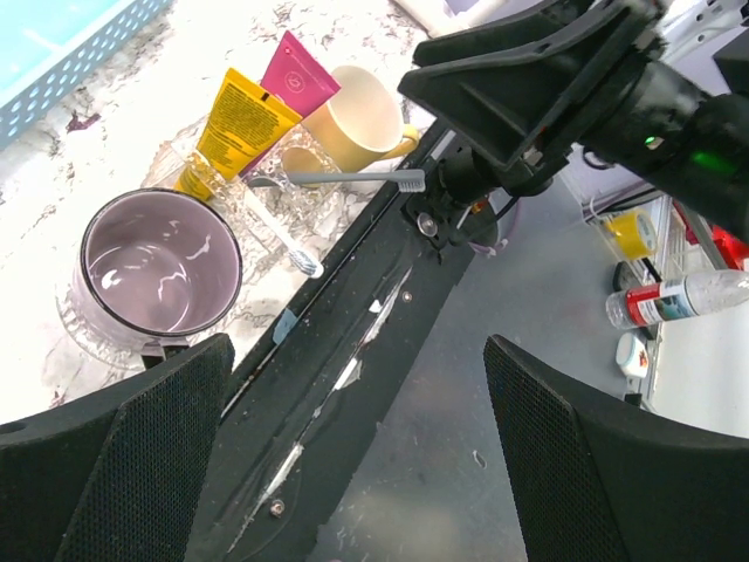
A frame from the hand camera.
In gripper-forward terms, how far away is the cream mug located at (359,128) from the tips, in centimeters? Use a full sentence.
The cream mug located at (359,128) lies ahead of the gripper tips, along the gripper axis, by 30.6 centimeters.
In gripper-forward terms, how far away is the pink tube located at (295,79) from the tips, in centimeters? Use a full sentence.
The pink tube located at (295,79) lies ahead of the gripper tips, along the gripper axis, by 21.4 centimeters.
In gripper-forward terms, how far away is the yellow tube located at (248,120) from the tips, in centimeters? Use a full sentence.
The yellow tube located at (248,120) lies ahead of the gripper tips, along the gripper axis, by 16.8 centimeters.
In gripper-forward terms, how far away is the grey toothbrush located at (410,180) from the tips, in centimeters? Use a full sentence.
The grey toothbrush located at (410,180) lies ahead of the gripper tips, along the gripper axis, by 19.8 centimeters.
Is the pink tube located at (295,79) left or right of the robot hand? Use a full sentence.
To grasp the pink tube located at (295,79), the jaws have to slide left.
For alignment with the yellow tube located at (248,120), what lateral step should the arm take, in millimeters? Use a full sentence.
Lining my fingers up with the yellow tube located at (248,120) takes a sideways move of 70 millimeters left.
